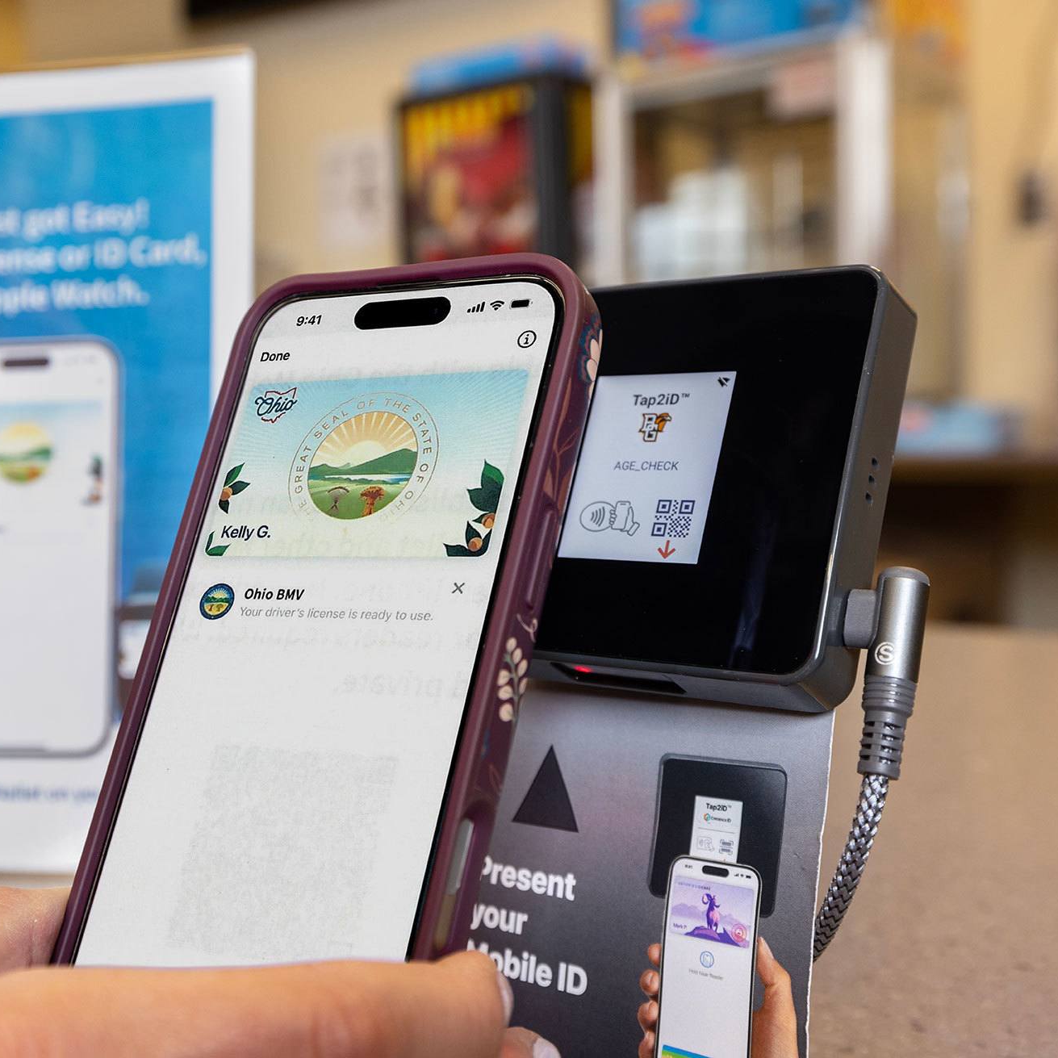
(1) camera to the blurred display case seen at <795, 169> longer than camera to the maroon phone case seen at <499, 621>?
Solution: Yes
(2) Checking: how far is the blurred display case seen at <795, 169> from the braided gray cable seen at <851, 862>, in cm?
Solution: 170
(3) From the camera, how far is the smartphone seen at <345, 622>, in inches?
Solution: 13
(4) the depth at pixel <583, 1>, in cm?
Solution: 212
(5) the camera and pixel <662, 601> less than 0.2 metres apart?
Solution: No
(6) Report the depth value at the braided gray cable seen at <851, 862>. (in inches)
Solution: 13
